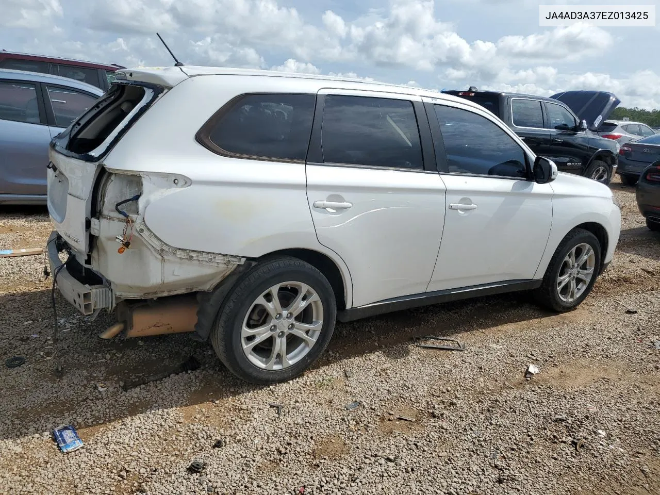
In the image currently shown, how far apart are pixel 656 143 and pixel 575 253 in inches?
390

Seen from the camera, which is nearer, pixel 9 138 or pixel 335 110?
pixel 335 110

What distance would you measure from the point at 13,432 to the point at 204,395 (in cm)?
102

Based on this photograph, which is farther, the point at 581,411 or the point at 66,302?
the point at 66,302

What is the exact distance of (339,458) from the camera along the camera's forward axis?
284 centimetres

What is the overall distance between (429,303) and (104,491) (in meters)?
2.48

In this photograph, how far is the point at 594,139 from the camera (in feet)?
37.4

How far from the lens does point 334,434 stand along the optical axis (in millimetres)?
3035

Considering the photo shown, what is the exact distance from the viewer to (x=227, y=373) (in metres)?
3.55

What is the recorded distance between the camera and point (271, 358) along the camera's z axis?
132 inches

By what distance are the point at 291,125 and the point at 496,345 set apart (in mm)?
2411

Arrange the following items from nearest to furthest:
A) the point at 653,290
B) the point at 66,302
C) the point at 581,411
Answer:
the point at 581,411 → the point at 66,302 → the point at 653,290

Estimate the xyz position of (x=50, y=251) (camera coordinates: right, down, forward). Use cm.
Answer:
(-188, 3, 358)

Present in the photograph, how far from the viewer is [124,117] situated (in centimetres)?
308

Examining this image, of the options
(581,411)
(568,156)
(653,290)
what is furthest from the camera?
(568,156)

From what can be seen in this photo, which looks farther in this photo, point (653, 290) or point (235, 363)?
point (653, 290)

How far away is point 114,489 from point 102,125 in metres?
2.09

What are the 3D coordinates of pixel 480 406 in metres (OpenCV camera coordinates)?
(0.96, 1.01, 3.41)

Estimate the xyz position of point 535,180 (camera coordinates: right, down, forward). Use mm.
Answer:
(1674, -548, 4344)

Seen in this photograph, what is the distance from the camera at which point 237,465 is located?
274 cm

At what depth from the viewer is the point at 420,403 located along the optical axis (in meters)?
3.39

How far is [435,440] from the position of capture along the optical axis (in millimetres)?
3045

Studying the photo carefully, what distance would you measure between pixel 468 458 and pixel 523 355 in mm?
1481
